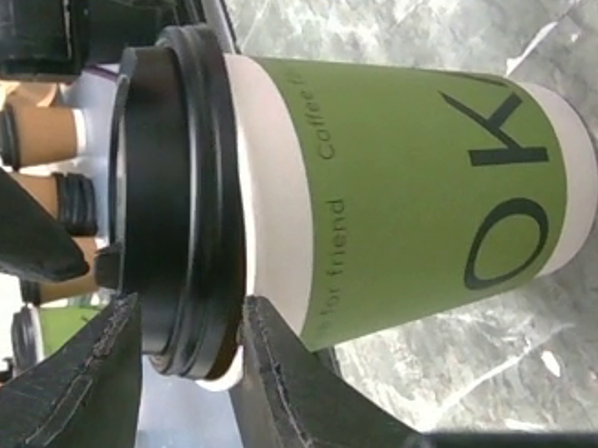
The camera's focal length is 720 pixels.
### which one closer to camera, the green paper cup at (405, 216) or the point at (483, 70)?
the green paper cup at (405, 216)

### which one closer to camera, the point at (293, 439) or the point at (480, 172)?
the point at (293, 439)

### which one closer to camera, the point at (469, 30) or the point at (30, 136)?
the point at (469, 30)

